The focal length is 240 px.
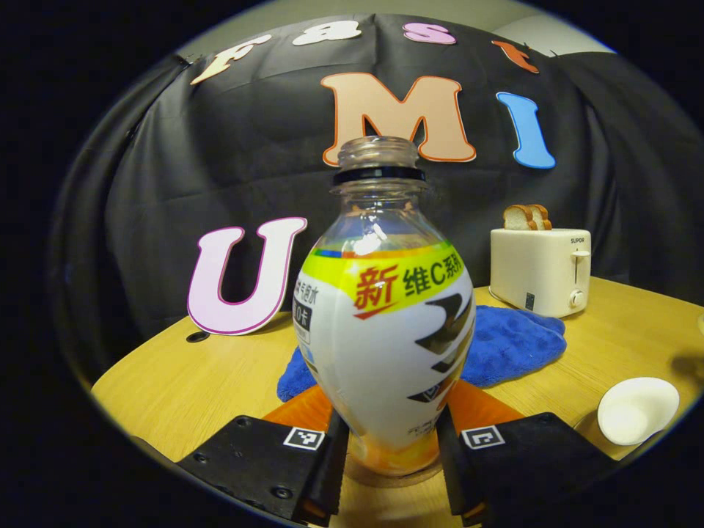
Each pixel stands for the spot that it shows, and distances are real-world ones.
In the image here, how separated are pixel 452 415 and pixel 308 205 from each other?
1.564 ft

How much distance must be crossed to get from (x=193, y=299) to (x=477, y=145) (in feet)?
2.54

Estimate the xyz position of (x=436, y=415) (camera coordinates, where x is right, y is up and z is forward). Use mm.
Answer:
(33, -74, 76)

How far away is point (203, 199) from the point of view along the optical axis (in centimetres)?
47.2

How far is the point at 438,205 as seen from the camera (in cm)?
45.3

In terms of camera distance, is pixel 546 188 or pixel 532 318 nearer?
pixel 532 318

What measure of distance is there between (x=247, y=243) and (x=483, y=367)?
20.43 inches

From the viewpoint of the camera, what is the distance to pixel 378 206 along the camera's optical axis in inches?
3.04

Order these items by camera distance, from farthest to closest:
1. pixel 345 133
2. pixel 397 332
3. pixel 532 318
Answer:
1. pixel 345 133
2. pixel 532 318
3. pixel 397 332

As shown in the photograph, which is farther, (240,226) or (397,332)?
(240,226)

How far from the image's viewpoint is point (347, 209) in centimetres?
8.0

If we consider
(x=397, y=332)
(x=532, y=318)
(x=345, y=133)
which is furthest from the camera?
(x=345, y=133)

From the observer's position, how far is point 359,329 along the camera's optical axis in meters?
0.06

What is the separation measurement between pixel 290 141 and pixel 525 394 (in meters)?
0.61

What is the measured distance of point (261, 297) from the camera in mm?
460

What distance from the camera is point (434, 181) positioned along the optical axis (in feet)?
1.44

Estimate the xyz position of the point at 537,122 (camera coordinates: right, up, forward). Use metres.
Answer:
(0.524, 0.507, 0.413)

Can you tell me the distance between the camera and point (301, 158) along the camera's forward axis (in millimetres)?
451

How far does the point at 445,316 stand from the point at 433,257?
0.02 meters

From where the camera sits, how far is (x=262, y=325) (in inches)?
16.54

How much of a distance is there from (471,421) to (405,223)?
95 mm

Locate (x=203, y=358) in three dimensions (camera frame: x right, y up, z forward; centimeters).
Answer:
(-25.8, -17.1, 30.7)

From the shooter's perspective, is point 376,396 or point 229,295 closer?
point 376,396
